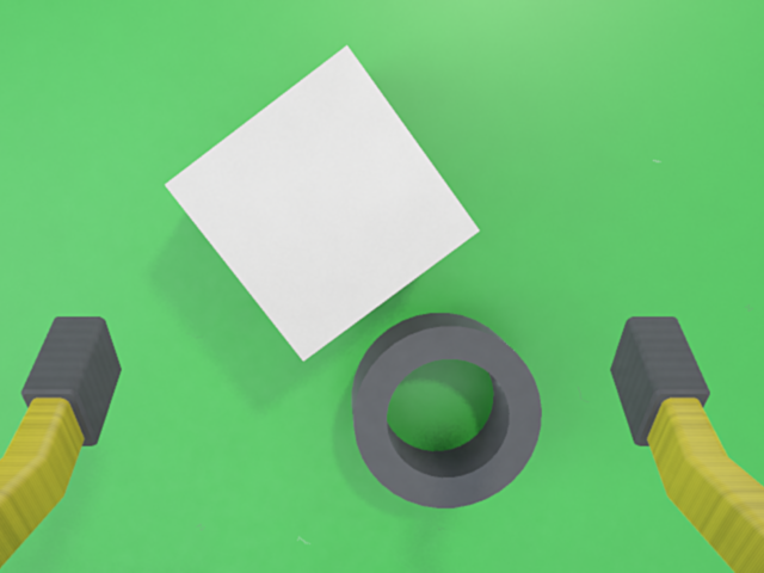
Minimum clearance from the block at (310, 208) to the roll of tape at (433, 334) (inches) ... 0.6 inches
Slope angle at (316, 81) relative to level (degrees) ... 0 deg
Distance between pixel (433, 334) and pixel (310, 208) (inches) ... 2.1 inches
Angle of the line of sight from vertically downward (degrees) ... 9 deg
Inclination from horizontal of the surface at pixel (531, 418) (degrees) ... 0 deg
